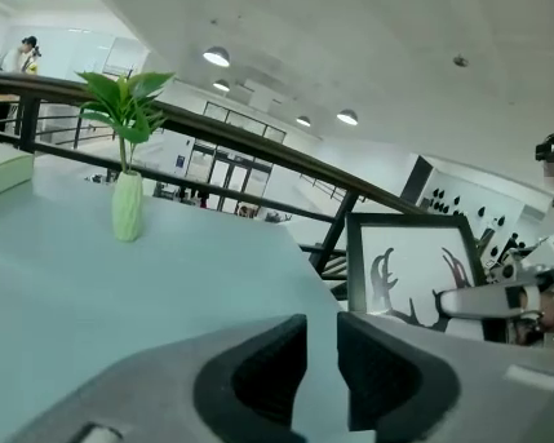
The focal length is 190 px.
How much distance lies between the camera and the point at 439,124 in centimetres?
271.7

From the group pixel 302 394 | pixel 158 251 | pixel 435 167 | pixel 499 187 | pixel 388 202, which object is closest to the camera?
pixel 302 394

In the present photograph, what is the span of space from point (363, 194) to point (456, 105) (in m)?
3.851

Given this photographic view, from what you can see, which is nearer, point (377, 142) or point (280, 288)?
point (280, 288)

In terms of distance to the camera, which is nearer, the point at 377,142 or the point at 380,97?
the point at 380,97

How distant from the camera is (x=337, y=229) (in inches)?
36.73

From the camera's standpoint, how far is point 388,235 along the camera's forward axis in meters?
0.182

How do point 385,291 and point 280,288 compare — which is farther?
point 280,288

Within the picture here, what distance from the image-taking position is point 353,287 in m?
0.164

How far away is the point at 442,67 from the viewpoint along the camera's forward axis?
198.5cm

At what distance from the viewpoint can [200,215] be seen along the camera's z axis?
0.558 m

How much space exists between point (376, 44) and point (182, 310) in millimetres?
4174

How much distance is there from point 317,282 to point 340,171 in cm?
54.4

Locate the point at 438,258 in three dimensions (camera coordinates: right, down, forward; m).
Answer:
(0.167, 0.041, 0.158)

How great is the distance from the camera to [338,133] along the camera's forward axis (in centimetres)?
537.8

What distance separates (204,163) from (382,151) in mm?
5533

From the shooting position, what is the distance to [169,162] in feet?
19.015

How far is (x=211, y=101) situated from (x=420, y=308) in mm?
6974

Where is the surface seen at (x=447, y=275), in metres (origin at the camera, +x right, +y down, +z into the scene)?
(0.170, 0.058, 0.146)

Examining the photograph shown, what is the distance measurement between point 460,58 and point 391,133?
2.669 metres

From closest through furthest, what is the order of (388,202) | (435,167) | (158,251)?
(158,251), (388,202), (435,167)

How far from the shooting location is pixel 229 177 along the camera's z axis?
22.335 ft

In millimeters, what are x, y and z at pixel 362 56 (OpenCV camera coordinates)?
(1443, -3186, 2789)
